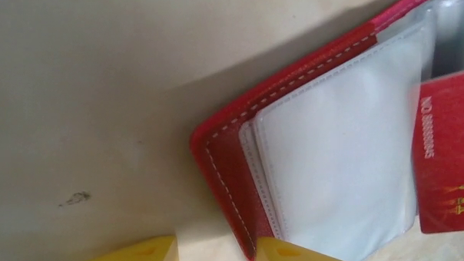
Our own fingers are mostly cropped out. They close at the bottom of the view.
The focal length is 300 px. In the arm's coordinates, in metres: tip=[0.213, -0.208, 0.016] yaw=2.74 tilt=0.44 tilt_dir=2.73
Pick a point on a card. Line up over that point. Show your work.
Card: at (439, 153)
Where the gripper would land: (210, 239)
Offset right in the image ~ 0.077 m
Offset up in the image ~ 0.023 m
Image right, in the arm's axes = (cos(yaw), sin(yaw)) = (cos(2.74), sin(2.74)) = (-0.920, 0.391)
Image up, in the arm's axes = (-sin(yaw), cos(yaw)) = (-0.391, -0.920)
Move = offset right * image right + offset up * image up = 0.077 * (-0.920, 0.391) + 0.023 * (-0.391, -0.920) = (-0.080, 0.009) m
Goal = tip + move = (0.213, -0.208) + (-0.080, 0.009) = (0.133, -0.199) m
Length of the move = sqrt((-0.080)**2 + 0.009**2) = 0.081 m
Lined up before the move (within 0.02 m)? 0.081 >= 0.02, so no
